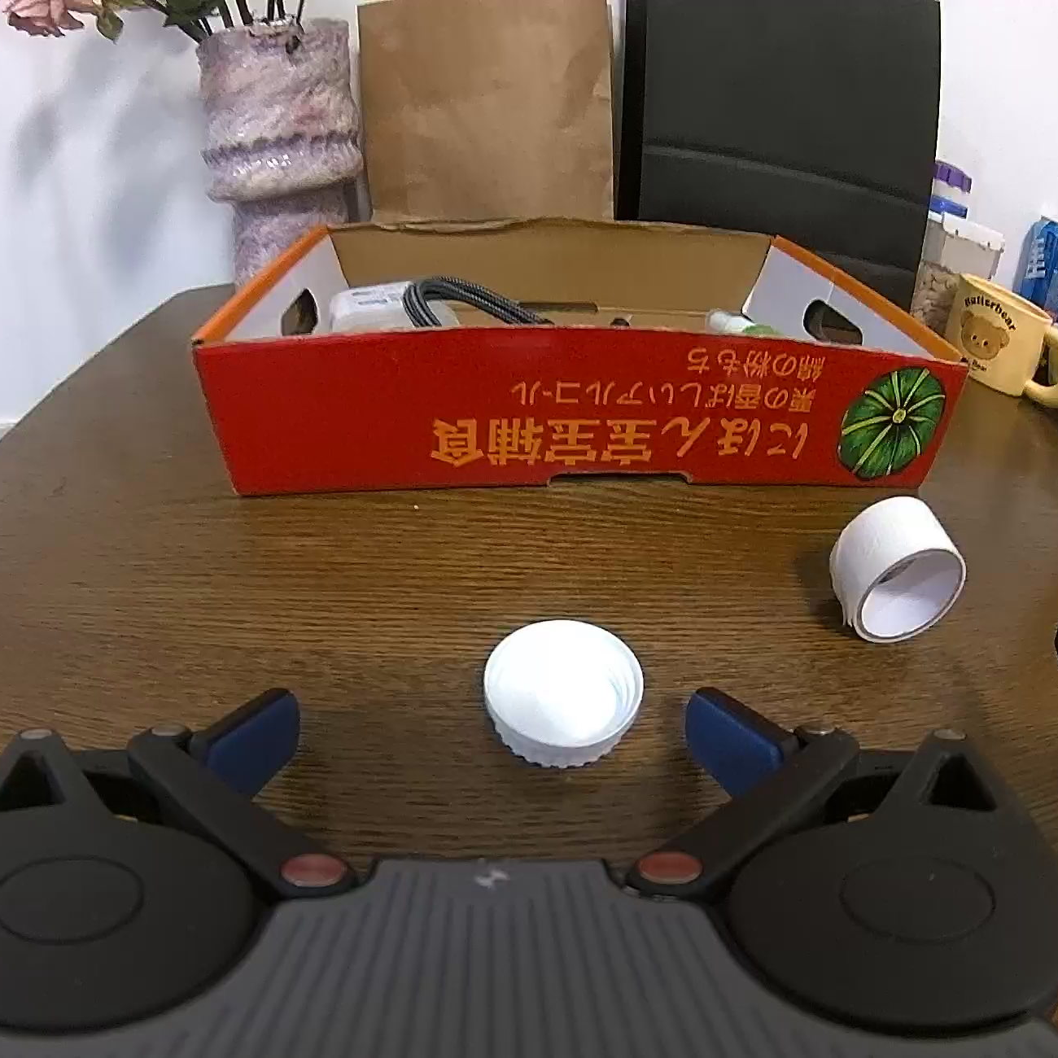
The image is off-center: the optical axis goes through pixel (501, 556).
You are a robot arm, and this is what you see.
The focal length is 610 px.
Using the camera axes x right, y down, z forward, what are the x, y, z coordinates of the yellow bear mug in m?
(0.404, -0.173, 0.340)
